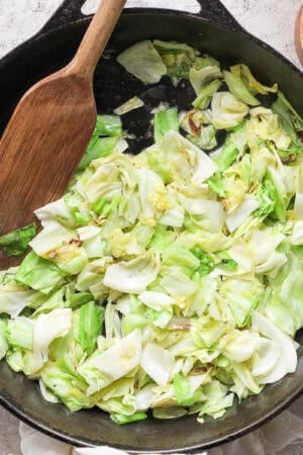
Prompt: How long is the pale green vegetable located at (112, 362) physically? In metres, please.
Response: 0.060 meters

